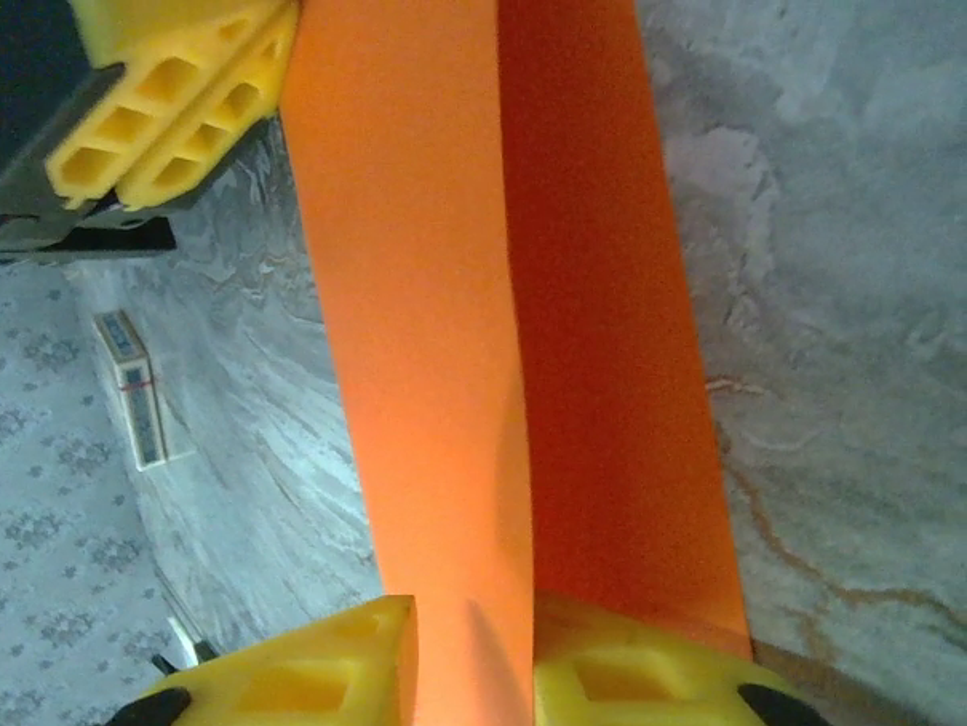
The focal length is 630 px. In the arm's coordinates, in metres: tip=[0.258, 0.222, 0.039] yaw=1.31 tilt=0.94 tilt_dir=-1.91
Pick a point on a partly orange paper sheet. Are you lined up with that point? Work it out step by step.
Partly orange paper sheet: at (453, 231)
Where the gripper would land if lowered vertically: (566, 565)
Gap right in the image ~ -0.029 m
Gap up in the image ~ 0.052 m
Image right, in the arm's axes = (cos(yaw), sin(yaw)) = (cos(1.31), sin(1.31)) = (0.258, 0.966)
Image up, in the arm's axes = (-sin(yaw), cos(yaw)) = (-0.966, 0.258)
Move = gap right * image right + gap up * image up = -0.029 * (0.258, 0.966) + 0.052 * (-0.966, 0.258) = (-0.058, -0.015) m
New position = tip + move = (0.258, 0.222) + (-0.058, -0.015) = (0.200, 0.207) m
Distance to move = sqrt((-0.058)**2 + (-0.015)**2) = 0.060 m
Lined up (within 0.02 m)? 0.060 >= 0.02, so no
